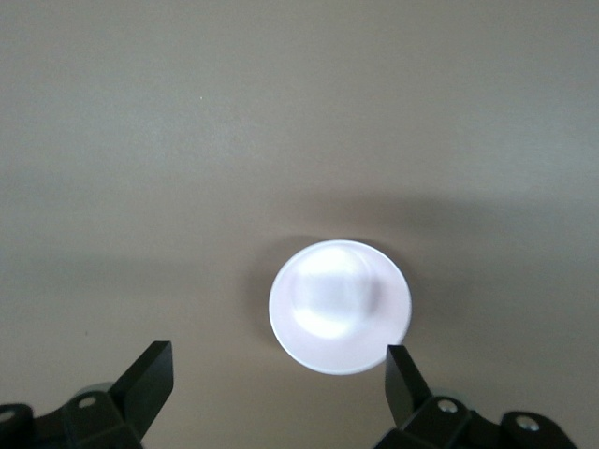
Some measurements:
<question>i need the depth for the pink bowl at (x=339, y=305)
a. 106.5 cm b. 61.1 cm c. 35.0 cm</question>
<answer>c. 35.0 cm</answer>
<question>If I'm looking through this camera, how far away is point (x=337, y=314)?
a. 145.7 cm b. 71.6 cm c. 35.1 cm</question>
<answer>c. 35.1 cm</answer>
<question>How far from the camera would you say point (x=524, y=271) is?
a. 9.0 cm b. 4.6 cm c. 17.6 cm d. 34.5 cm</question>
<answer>d. 34.5 cm</answer>
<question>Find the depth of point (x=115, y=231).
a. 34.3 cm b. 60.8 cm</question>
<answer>a. 34.3 cm</answer>
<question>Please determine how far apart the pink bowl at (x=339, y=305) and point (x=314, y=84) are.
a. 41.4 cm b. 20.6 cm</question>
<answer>b. 20.6 cm</answer>
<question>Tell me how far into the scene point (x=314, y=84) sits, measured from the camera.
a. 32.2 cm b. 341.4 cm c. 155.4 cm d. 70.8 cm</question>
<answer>a. 32.2 cm</answer>
